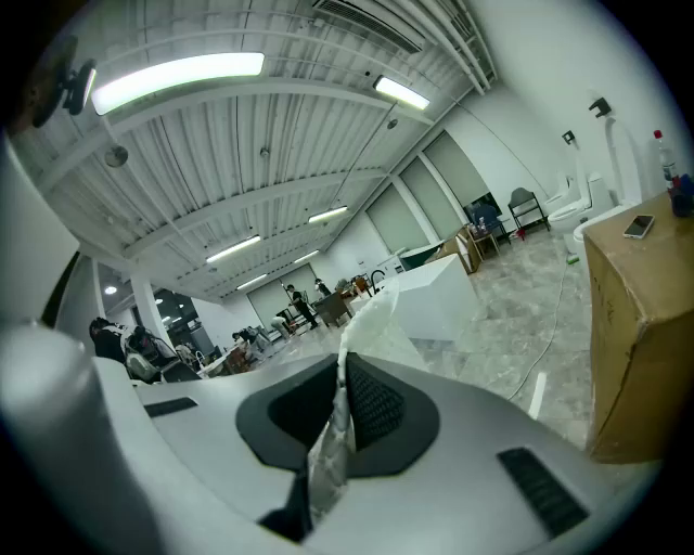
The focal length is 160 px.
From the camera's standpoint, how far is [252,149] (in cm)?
163.6

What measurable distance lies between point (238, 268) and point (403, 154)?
559.7 cm

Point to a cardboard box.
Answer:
[641, 293]

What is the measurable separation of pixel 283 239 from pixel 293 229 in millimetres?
413

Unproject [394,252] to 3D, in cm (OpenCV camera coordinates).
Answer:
(161.1, -76.6, 538.5)

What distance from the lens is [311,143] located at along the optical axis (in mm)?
2099

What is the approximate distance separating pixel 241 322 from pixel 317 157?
5.80 metres

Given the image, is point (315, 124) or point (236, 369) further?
point (236, 369)

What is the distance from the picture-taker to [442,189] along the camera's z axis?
326.2cm

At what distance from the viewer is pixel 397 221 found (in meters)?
4.74

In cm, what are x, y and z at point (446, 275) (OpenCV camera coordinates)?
(91.9, 1.1, 137.6)

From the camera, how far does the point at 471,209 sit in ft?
10.00

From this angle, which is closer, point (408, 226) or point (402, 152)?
point (402, 152)

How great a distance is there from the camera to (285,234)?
14.700 ft

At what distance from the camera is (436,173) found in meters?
3.20

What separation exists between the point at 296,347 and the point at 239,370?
1962 mm

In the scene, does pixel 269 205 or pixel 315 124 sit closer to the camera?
pixel 315 124

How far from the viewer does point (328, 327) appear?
171.67 inches
